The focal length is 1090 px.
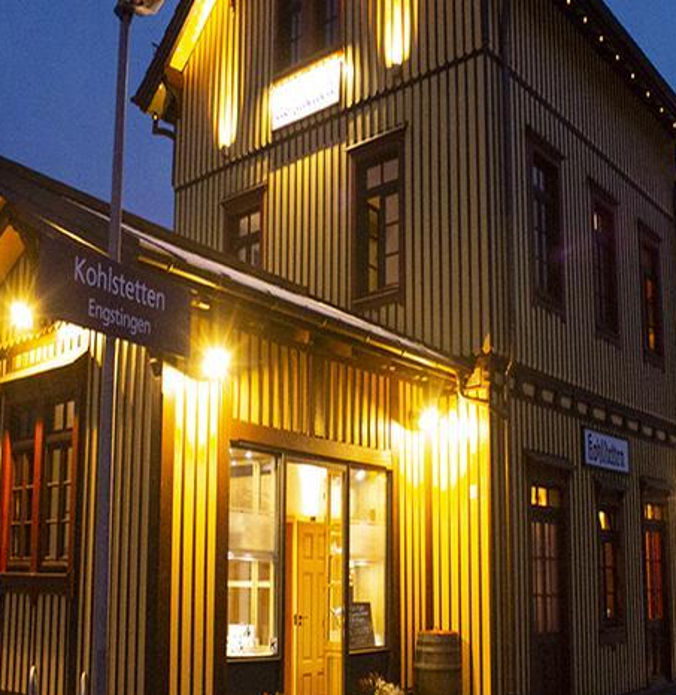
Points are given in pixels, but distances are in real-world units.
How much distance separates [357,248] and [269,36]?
3881 mm

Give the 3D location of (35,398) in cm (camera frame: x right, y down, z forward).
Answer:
(-307, 51, 1125)

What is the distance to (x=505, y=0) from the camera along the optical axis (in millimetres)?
13226

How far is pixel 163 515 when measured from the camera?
9200 mm

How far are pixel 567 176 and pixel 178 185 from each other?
617cm

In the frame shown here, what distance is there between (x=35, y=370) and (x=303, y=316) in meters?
2.93

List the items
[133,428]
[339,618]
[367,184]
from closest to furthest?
[133,428]
[339,618]
[367,184]

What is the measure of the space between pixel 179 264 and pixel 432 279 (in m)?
4.71

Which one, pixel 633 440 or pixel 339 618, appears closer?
pixel 339 618

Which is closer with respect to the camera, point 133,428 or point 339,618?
point 133,428

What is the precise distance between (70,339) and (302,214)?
5.01 meters

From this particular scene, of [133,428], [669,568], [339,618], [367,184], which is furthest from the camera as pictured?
[669,568]

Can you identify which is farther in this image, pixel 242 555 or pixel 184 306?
pixel 242 555

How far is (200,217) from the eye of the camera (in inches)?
660

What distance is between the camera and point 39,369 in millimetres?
11079

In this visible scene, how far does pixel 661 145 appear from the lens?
18693 mm

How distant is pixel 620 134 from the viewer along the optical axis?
1686 cm

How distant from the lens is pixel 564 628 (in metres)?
13.3

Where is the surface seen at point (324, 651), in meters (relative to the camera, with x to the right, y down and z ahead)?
(-0.14, 3.17, 11.70)

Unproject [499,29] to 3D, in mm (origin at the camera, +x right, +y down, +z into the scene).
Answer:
(1975, -3905, 13144)

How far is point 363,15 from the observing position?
14.3 meters

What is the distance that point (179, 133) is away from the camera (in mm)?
17409

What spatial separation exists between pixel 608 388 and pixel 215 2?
8357mm
